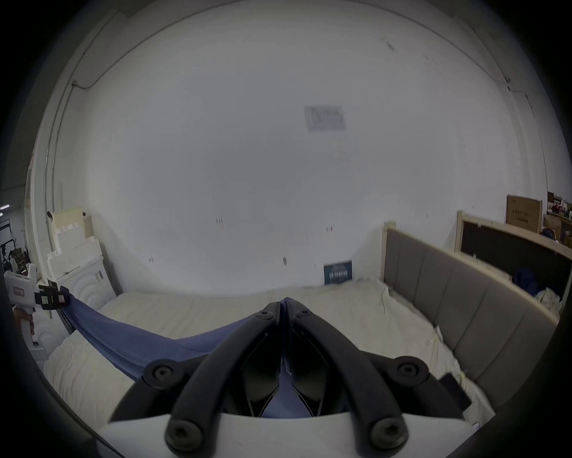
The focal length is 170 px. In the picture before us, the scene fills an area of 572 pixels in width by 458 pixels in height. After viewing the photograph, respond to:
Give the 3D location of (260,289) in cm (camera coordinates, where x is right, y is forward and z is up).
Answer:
(-16.1, 101.8, -37.9)

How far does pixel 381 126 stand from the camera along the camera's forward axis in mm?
818

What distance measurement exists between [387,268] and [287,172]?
765 millimetres

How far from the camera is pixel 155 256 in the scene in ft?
3.213

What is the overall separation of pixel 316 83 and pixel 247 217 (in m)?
0.925

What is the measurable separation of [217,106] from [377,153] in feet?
3.288

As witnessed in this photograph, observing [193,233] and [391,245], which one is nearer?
[391,245]

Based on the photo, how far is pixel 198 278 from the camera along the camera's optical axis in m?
1.004

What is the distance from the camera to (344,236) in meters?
0.955

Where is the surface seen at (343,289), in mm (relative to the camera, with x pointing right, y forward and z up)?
(315, 871, -330)

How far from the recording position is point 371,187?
89.5 centimetres

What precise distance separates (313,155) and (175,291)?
1310 mm

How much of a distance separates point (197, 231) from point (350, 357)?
106.1cm

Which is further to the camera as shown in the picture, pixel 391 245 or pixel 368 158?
pixel 368 158

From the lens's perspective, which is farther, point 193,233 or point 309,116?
point 193,233

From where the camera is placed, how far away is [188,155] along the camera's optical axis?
851 mm

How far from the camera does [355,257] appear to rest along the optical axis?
3.219 ft

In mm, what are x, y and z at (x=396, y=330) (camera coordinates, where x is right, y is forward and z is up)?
(419, 479, -383)

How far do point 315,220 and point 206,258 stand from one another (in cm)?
70.1

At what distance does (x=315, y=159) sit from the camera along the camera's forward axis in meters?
0.869

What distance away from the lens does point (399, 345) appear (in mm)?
413
